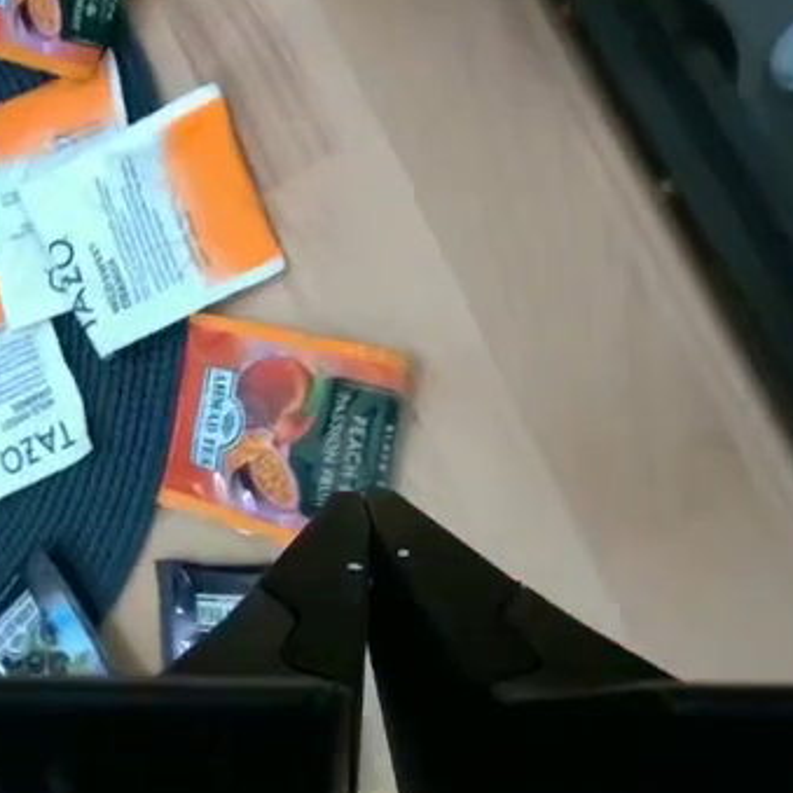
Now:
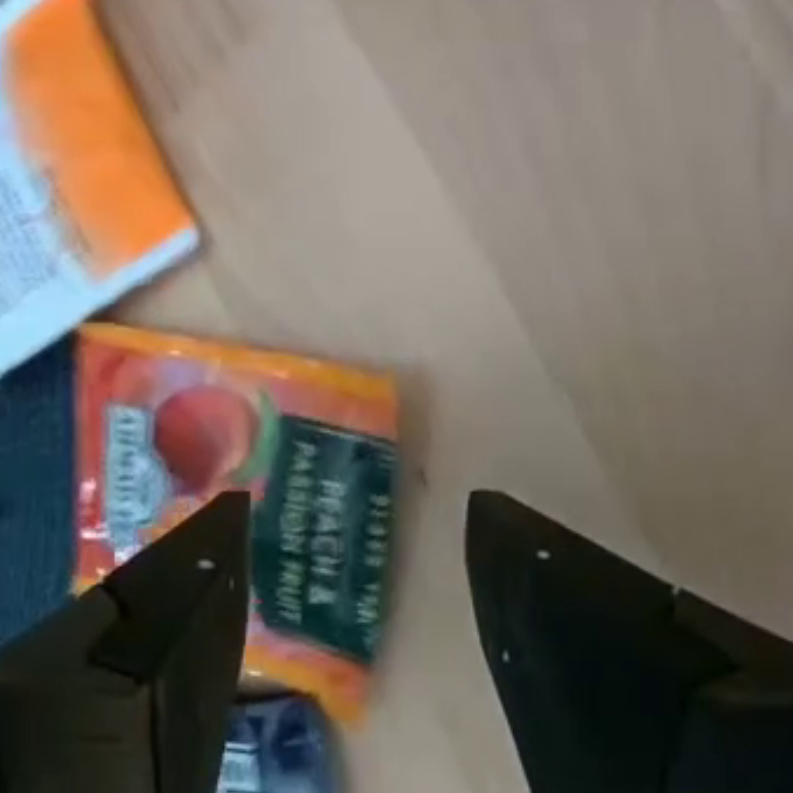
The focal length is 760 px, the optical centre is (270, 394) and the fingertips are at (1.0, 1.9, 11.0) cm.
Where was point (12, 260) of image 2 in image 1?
[150, 268]
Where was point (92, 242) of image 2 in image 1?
[212, 261]
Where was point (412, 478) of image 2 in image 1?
[410, 417]
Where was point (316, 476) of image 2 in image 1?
[349, 414]
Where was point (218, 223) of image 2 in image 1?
[295, 256]
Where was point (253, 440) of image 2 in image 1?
[309, 392]
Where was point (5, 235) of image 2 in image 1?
[147, 251]
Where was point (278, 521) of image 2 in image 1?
[323, 444]
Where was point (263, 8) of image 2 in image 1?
[346, 142]
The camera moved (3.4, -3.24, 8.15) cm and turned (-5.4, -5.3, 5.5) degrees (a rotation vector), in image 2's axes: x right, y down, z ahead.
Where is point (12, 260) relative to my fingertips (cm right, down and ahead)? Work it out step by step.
Match in image 1: (150, 268)
Lens distortion: small
With the camera's turn undone = (150, 268) rotated by (5.4, 5.3, -5.5) degrees = (204, 204)
Shift in x = 204 - 12 = 192 px
Pixels from centre = 204 - 270 = -66 px
Depth = (focal length * move right - pixels from centre * move ahead) / shift = (760 * 3.4 - (-66) * 8.15) / 192 = (2584 - (-537.9)) / 192 = 3121.9 / 192 = 16.3 cm
Right of the camera = (x - centre x) * depth / focal length = (12 - 270) * 16.3 / 760 = -5.5 cm
Down from the camera = (y - centre y) * depth / focal length = (260 - 394) * 16.3 / 760 = -2.9 cm
From the fingertips = (right, down, depth) - fingertips = (-5.5, -2.9, 16.3) - (1.0, 1.9, 11.0) = (-6.5, -4.8, 5.3) cm
Between the fingers? no
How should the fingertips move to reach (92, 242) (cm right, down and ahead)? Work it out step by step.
Match in image 1: (212, 261)
Lens distortion: small
With the camera's turn undone = (212, 261) rotated by (5.4, 5.3, -5.5) degrees = (266, 189)
Shift in x = 266 - 92 = 174 px
Pixels from centre = 266 - 270 = -4 px
Depth = (focal length * move right - pixels from centre * move ahead) / shift = (760 * 3.4 - (-4) * 8.15) / 174 = (2584 - (-32.6)) / 174 = 2616.6 / 174 = 15.0 cm
Right of the camera = (x - centre x) * depth / focal length = (92 - 270) * 15.0 / 760 = -3.5 cm
Down from the camera = (y - centre y) * depth / focal length = (242 - 394) * 15.0 / 760 = -3.0 cm
From the fingertips = (right, down, depth) - fingertips = (-3.5, -3.0, 15.0) - (1.0, 1.9, 11.0) = (-4.5, -4.9, 4.0) cm
Between the fingers? no
